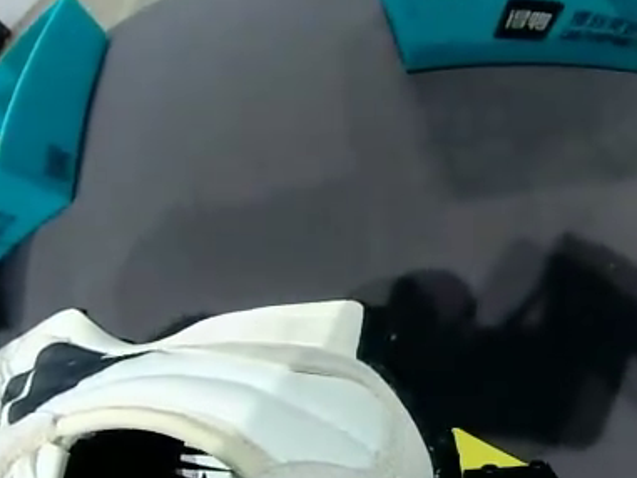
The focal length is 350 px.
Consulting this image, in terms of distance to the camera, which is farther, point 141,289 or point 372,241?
point 141,289

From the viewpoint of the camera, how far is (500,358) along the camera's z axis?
0.237 meters

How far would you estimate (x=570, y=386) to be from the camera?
0.712 ft

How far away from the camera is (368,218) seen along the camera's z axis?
0.283 m

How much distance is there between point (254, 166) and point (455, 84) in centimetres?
20.0

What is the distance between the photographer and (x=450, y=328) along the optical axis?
9.87 inches

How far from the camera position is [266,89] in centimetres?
33.4

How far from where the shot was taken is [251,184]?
311 mm

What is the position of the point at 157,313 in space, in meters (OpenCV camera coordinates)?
(-0.155, 0.060, 0.304)

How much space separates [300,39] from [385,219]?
9.09 inches

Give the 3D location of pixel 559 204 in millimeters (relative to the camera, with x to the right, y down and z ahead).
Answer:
(204, -38, 254)

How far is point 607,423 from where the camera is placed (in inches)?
7.84

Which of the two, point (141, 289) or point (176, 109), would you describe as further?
point (176, 109)

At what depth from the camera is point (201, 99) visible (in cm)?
35.0

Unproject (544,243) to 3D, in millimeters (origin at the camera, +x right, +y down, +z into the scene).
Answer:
(185, -2, 250)

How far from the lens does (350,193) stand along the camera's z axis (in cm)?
29.1

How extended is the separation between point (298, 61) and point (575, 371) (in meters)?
0.398

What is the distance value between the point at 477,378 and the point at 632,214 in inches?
8.84

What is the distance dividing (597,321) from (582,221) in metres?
0.092

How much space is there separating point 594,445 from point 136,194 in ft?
1.675

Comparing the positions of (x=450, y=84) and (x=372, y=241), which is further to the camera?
(x=450, y=84)
